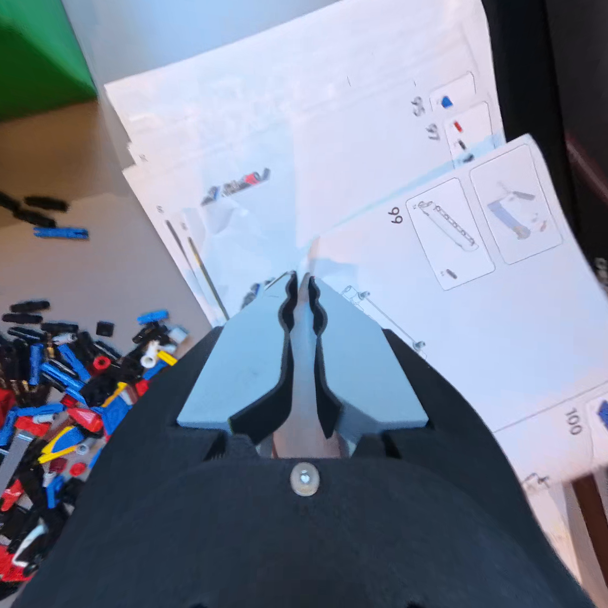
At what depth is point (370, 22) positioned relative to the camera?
13.3 centimetres

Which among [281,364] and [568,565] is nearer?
[281,364]

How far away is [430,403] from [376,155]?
133 millimetres

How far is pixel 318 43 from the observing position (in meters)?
0.133

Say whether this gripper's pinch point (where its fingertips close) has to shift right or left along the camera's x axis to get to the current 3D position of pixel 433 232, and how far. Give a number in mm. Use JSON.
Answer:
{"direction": "right", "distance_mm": 74}

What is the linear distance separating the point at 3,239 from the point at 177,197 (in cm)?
9.6

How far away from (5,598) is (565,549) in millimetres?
436

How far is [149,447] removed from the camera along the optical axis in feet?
0.192

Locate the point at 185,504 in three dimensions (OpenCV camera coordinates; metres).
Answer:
(-0.021, 0.036, 0.046)

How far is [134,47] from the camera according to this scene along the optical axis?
126mm

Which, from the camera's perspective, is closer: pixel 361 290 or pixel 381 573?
pixel 381 573

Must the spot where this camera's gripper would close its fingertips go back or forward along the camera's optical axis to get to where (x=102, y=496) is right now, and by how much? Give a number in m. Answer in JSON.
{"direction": "back", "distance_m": 0.102}

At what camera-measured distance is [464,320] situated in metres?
0.150

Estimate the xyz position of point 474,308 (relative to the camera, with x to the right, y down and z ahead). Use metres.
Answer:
(0.100, 0.003, 0.149)

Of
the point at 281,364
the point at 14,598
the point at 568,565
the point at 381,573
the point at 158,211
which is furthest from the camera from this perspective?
the point at 568,565

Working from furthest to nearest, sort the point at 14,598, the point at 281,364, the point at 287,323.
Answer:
the point at 14,598 > the point at 287,323 > the point at 281,364

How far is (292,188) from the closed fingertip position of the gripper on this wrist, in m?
0.051

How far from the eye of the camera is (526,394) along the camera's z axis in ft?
0.488

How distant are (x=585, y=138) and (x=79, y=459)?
0.364 meters

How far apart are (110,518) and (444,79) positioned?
21.9cm

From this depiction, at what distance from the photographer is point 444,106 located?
0.142 meters

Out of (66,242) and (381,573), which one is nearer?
(381,573)

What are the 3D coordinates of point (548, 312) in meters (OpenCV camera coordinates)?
(0.142, 0.005, 0.148)

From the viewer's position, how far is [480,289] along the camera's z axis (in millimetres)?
148

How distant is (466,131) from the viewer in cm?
14.4

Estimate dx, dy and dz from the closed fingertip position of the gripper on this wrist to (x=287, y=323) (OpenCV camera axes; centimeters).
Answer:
(-0.7, 2.3, -3.8)

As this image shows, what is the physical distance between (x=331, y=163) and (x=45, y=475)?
25.6 cm
